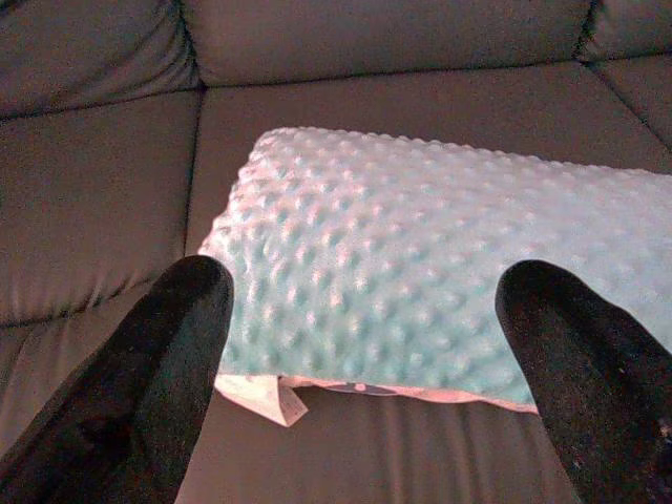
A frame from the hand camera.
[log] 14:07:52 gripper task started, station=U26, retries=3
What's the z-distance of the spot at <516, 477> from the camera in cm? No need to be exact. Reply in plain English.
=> Maybe 31 cm.
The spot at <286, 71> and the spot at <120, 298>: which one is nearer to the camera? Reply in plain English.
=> The spot at <120, 298> is closer to the camera.
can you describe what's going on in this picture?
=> a pale pillow with a raised dotted texture, shading from pinkish white to light teal, is lying on a dark sofa. two black gripper fingers reach in from the bottom corners, and a white tag sticks out from the pillow's lower edge.
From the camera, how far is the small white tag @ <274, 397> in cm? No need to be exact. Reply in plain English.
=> 29 cm, roughly.
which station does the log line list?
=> station U26
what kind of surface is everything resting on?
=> it's a dark couch with smooth, leather-like cushions.
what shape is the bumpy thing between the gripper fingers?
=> it's roughly a rounded rectangle, puffy and longer than it is tall.
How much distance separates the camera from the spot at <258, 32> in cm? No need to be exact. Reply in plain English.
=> I'd say 51 cm.
